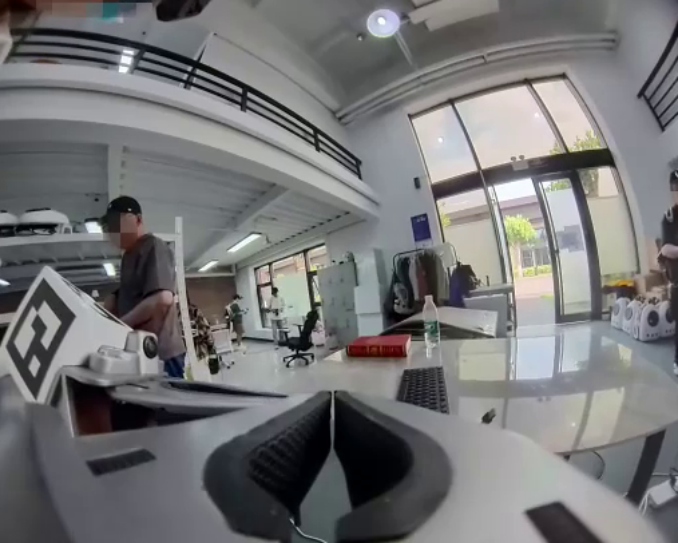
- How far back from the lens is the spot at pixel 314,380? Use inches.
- About 26.6 in from the camera.
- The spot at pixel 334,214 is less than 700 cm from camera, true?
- Yes
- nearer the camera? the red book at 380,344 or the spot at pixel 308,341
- Should be the red book at 380,344.
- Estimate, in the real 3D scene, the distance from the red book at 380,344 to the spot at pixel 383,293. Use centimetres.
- Roughly 276.5 cm.
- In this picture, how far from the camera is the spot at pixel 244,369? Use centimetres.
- The spot at pixel 244,369 sits about 354.5 cm away.
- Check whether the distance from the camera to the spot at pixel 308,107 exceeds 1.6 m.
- Yes
